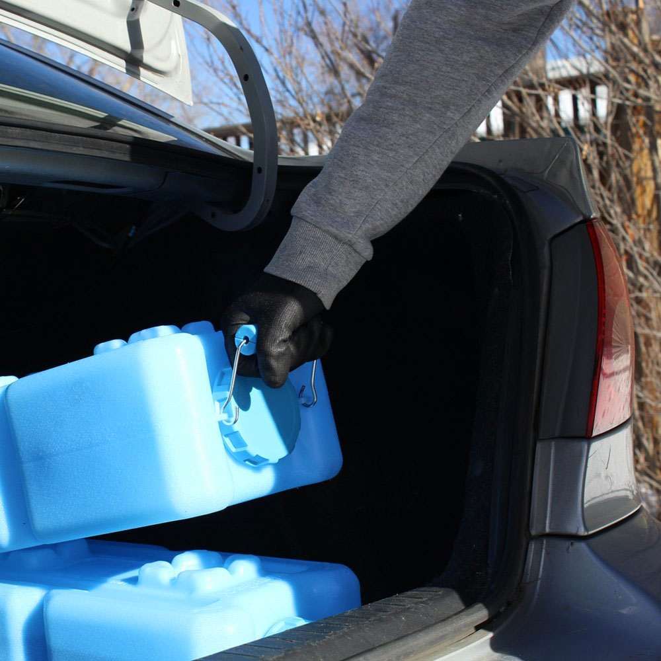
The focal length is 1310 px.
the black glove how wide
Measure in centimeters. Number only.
11
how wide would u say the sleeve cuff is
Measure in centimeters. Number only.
9
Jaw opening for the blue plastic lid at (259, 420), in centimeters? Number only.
12
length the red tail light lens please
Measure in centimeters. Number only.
23
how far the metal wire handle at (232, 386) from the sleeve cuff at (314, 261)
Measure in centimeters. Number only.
17
